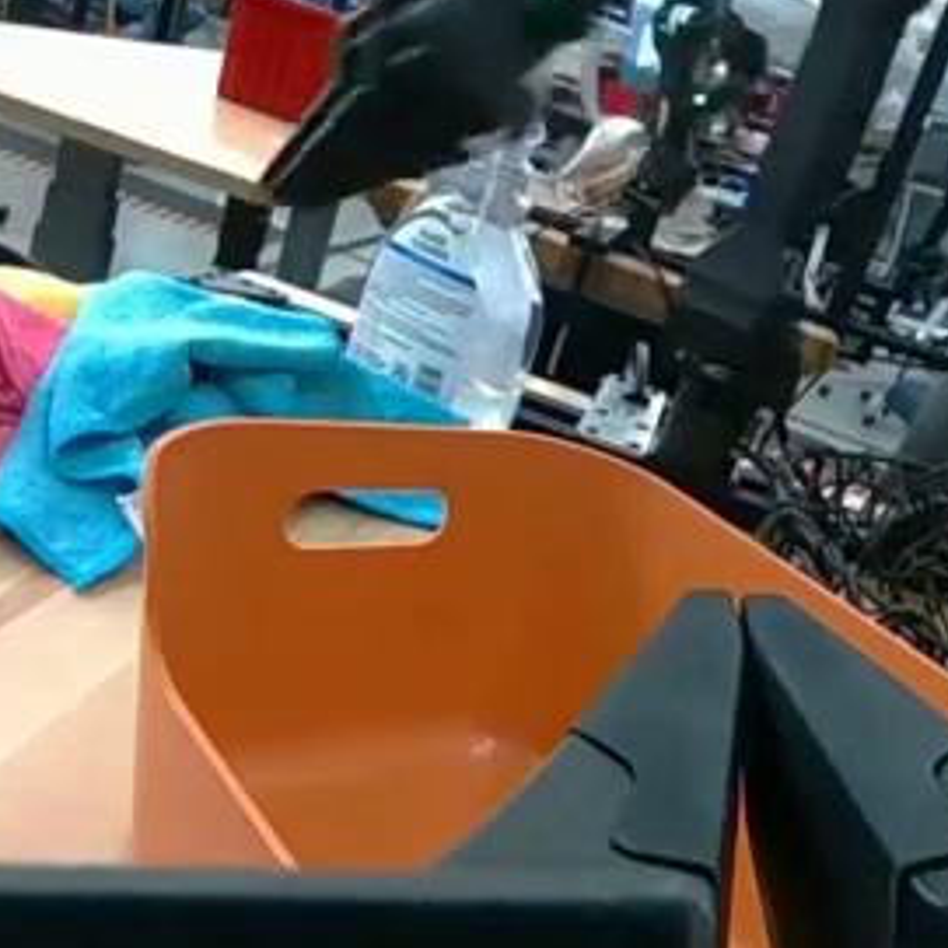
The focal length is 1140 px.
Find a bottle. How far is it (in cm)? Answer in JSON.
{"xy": [446, 334], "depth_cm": 68.8}
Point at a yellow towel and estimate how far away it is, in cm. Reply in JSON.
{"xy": [50, 292], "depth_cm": 61.1}
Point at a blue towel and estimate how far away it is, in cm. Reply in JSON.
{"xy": [183, 355], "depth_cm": 53.5}
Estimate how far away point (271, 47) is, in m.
2.074
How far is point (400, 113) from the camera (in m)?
0.426
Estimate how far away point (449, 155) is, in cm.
43.1
